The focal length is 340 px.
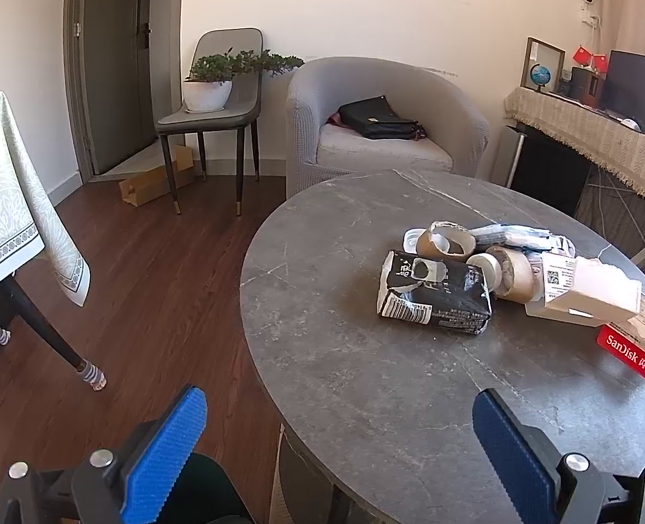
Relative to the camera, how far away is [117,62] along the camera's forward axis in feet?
5.923

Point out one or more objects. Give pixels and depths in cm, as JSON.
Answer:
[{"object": "round counter", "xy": [395, 424], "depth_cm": 15.3}]

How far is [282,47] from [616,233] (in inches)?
72.27

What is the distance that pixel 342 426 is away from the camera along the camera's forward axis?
0.501 feet

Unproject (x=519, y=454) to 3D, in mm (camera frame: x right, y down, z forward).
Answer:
(53, 50, 67)

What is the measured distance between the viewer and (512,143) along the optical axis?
1.386 metres

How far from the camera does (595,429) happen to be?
0.138m

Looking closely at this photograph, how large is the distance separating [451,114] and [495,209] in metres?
0.916

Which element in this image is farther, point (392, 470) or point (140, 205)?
point (140, 205)

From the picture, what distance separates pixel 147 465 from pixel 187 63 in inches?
74.40

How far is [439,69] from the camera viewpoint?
1410 mm

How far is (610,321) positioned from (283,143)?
170.6cm

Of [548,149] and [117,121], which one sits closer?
[548,149]

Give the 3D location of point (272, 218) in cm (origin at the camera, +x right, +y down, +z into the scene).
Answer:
(-4.8, -4.3, 32.3)

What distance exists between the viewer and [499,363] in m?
0.186

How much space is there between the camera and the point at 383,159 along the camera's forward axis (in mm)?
1086

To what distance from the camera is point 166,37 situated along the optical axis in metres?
2.060

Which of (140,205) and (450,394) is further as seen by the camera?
(140,205)
